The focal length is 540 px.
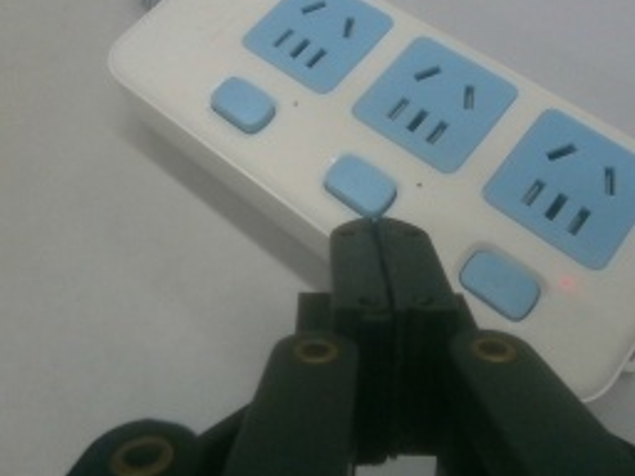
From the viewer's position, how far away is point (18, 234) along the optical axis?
176mm

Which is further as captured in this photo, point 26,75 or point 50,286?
point 26,75

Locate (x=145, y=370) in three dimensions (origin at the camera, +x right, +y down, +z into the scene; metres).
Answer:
(-0.049, 0.038, 0.157)

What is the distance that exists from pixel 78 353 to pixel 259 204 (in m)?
0.07

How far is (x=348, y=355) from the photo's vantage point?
70 millimetres

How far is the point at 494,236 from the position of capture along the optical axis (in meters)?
0.13

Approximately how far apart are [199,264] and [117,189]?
4.0 cm

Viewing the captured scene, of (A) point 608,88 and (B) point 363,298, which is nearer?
(B) point 363,298

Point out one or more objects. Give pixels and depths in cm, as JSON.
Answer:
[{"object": "faint red light", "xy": [569, 288], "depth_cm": 12.3}]

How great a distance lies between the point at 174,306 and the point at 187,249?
1.8 cm

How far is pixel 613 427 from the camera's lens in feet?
0.46

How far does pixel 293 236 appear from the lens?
0.17 m

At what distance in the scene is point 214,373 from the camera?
0.15 m

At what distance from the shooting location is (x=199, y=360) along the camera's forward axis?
0.512 ft

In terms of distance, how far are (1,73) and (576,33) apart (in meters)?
0.21

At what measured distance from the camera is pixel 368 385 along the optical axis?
78 millimetres

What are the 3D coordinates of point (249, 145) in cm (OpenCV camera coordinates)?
(-1.8, -2.5, 14.5)
